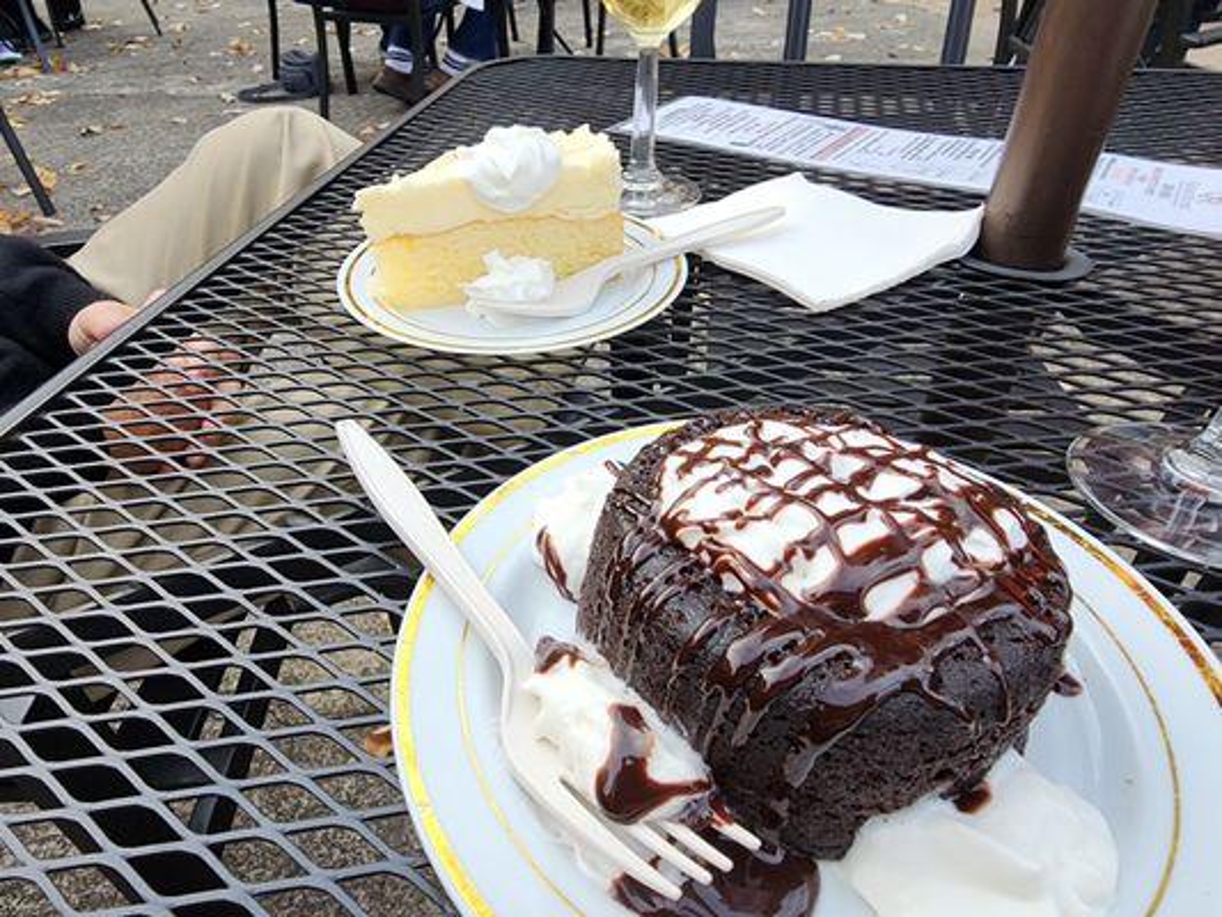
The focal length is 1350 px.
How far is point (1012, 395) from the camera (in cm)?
50.1
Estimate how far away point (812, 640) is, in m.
0.334
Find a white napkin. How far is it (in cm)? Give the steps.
Position in the image: (828, 241)
Edges: (649, 221), (970, 248)
Apparent size = √((970 − 649)² + (248 − 221)²) = 322 px
True size ≈ 13.8 cm
Distance from the camera = focal length × true size ÷ apparent size = 1350 × 13.8 ÷ 322 = 57.9 cm
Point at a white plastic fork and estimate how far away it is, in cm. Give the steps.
Position in the image: (514, 695)
Edges: (335, 425), (675, 897)
Apparent size = √((675 − 335)² + (897 − 425)²) = 582 px
True size ≈ 15.8 cm
Distance from the camera = focal length × true size ÷ apparent size = 1350 × 15.8 ÷ 582 = 36.6 cm
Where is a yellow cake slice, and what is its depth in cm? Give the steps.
Position in the image: (494, 212)
Edges: (372, 248), (617, 175)
Apparent size = √((617 − 372)² + (248 − 175)²) = 256 px
True size ≈ 10.2 cm
Distance from the camera = focal length × true size ÷ apparent size = 1350 × 10.2 ÷ 256 = 53.8 cm
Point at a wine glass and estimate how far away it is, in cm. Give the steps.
Position in the image: (1156, 484)
Edges: (1081, 436), (1220, 523)
Apparent size = √((1220 − 1081)² + (523 − 436)²) = 164 px
True size ≈ 5.5 cm
Distance from the camera = focal length × true size ÷ apparent size = 1350 × 5.5 ÷ 164 = 45.3 cm
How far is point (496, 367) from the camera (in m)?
0.530
